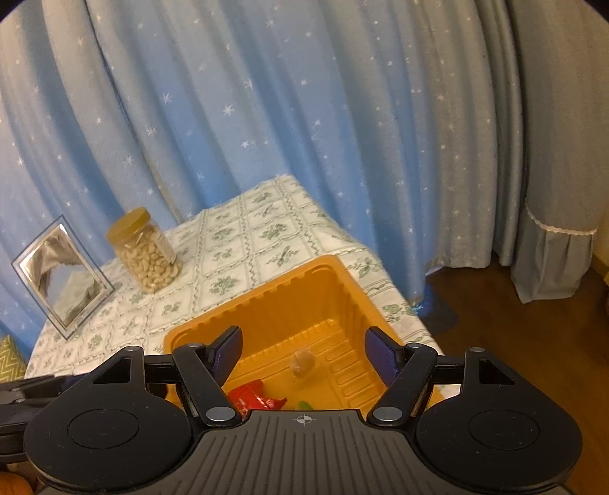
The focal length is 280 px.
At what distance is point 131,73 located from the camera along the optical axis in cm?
48.4

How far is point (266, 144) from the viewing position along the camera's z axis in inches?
26.70

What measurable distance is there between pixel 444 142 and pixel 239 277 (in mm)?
890

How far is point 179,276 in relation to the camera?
491mm

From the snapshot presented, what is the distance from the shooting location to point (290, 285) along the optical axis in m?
0.297

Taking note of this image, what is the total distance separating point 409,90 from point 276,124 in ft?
1.426

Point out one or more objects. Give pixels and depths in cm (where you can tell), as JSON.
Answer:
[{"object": "small clear-wrapped snack", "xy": [302, 363]}, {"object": "red packet", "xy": [251, 396], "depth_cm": 23.3}, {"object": "tray", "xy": [266, 293], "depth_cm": 29.3}]

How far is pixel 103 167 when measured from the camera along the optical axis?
0.568 metres

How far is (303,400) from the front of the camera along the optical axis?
0.252 metres

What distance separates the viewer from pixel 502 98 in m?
0.692

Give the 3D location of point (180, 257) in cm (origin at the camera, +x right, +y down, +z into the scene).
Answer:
(-25.0, -1.2, 54.7)

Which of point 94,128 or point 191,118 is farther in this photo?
point 191,118

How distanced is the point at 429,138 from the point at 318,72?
0.452 m

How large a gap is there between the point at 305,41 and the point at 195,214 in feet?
1.863

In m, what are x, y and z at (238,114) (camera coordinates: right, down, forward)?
(-0.161, -0.370, 0.624)

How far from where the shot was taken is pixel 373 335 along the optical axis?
121 mm

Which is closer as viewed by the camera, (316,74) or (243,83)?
(243,83)

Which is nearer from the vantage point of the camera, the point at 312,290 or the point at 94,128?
the point at 312,290
